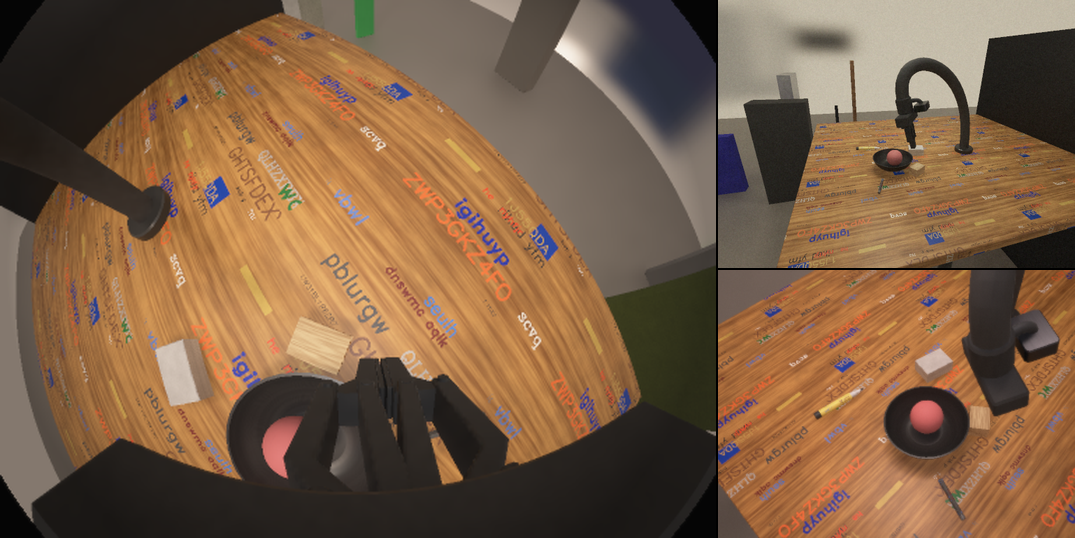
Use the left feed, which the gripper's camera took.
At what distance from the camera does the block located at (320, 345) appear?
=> 0.232 m
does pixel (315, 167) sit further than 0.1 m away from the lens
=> yes
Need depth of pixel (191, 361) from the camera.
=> 0.235 m
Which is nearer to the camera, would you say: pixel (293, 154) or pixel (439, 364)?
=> pixel (439, 364)
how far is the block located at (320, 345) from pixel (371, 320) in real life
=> 0.063 m
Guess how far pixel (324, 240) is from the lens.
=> 0.289 m
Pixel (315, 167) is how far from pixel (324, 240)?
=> 0.105 m
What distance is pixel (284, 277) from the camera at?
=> 0.280 m
